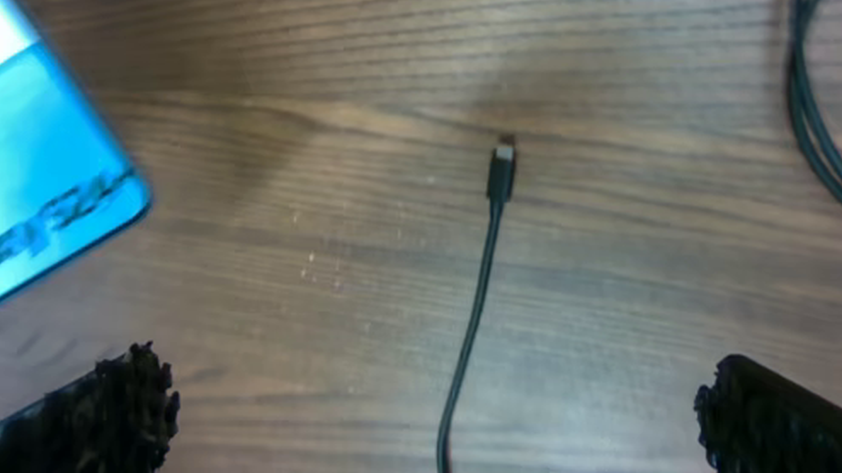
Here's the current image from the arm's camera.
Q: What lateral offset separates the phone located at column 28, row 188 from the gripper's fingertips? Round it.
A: left by 12 centimeters
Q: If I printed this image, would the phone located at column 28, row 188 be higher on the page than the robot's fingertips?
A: yes
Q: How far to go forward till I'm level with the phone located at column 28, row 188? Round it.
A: 7 centimeters
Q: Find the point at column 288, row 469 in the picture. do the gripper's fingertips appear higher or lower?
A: higher
